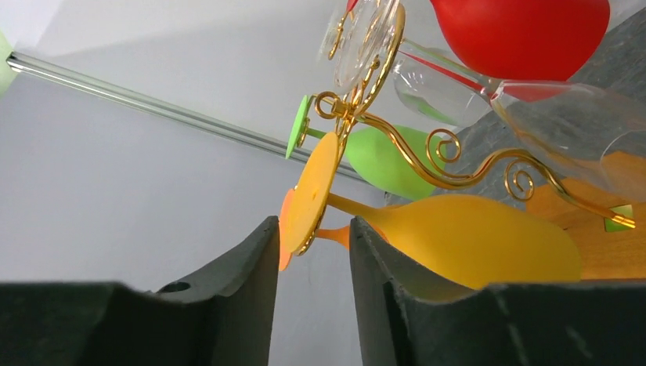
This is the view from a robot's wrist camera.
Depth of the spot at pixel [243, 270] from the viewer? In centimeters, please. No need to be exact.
Roughly 9 centimeters.
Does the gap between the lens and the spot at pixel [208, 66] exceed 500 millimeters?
yes
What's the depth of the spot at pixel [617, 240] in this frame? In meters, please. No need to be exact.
Estimated at 0.33 meters.
